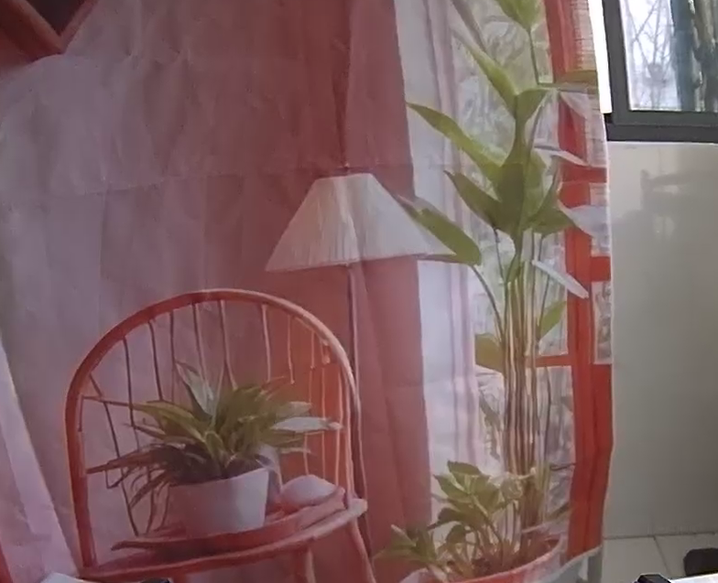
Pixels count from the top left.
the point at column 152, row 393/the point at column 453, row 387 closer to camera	the point at column 152, row 393
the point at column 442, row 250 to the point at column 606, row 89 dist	85 centimeters
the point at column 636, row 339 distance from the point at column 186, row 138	112 centimeters
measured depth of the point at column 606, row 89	155 centimeters
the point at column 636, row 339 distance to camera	149 centimeters
